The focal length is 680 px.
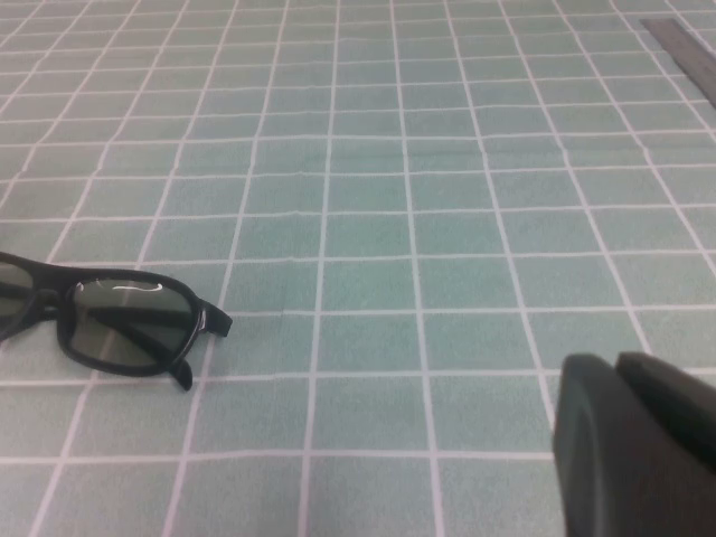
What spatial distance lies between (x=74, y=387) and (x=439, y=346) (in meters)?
0.17

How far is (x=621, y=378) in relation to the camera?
10.5 centimetres

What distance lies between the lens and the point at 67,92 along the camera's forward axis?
1.689 feet

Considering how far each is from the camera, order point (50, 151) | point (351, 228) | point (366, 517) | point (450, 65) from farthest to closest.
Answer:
point (450, 65) → point (50, 151) → point (351, 228) → point (366, 517)

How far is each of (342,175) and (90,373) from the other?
7.63 inches

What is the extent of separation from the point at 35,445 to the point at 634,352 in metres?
0.27

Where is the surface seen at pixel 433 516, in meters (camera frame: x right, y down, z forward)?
(0.029, 0.088, 0.258)

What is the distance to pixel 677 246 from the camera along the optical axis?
366 millimetres

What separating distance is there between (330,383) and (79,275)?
0.489ft

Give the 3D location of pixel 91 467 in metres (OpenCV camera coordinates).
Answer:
(-0.108, 0.075, 0.279)

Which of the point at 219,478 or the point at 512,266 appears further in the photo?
the point at 512,266

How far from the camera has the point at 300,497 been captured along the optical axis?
266mm

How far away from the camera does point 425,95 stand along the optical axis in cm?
49.9

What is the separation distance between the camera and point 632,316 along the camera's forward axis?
0.33 meters

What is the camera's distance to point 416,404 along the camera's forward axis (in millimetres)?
296

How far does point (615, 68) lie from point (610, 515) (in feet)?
1.70

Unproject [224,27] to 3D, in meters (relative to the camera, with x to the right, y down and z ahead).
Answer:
(-0.115, -0.224, 0.597)

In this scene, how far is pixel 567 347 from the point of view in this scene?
12.46 inches

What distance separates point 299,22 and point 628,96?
0.29 meters

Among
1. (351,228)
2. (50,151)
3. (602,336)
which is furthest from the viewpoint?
(50,151)

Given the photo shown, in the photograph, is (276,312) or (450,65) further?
(450,65)

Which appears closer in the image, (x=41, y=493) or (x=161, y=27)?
(x=41, y=493)

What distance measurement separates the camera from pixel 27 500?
10.59 inches
